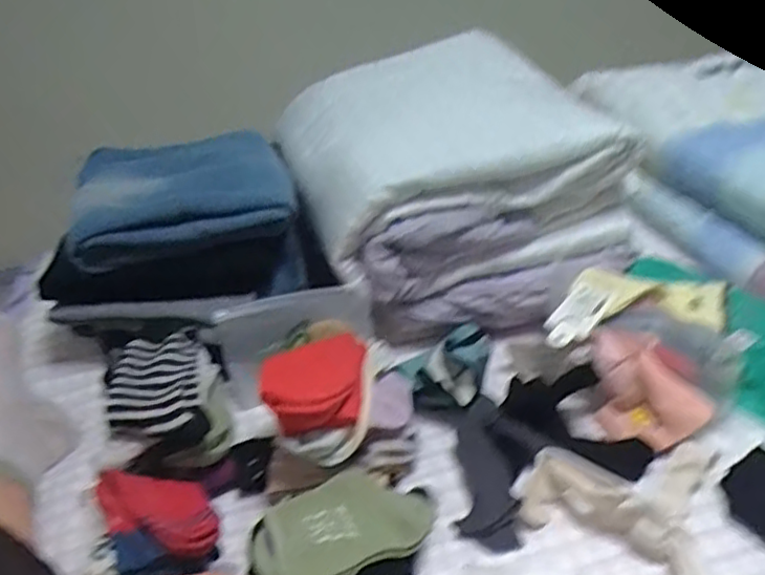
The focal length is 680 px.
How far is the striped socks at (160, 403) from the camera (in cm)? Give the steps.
Edges: (178, 330), (177, 478)
Physical span ~ 14.1 cm
Span in the image = sqrt((178 - 177)**2 + (478 - 330)**2) = 148 px
Distance = focal length * physical span / span in the image = 680 * 14.1 / 148 = 64.8 cm
